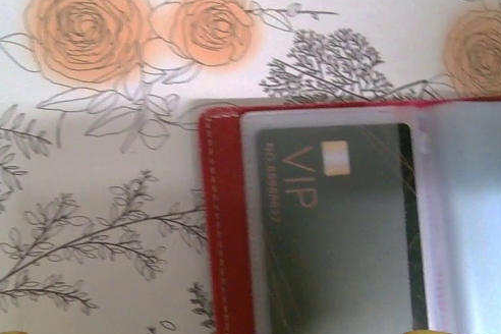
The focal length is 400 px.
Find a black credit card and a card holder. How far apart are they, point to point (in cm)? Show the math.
Black credit card: pixel (336, 185), depth ≈ 12.8 cm
Card holder: pixel (332, 232), depth ≈ 12.7 cm
Gap across the image ≈ 1.5 cm
Depth gap = 12.8 - 12.7 = 0.1 cm
Total distance = √(gap across the image² + depth gap²) = √(1.5² + 0.1²) = 1.5 cm
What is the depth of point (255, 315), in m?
0.12
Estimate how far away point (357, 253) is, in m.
0.13
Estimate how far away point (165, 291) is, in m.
0.13
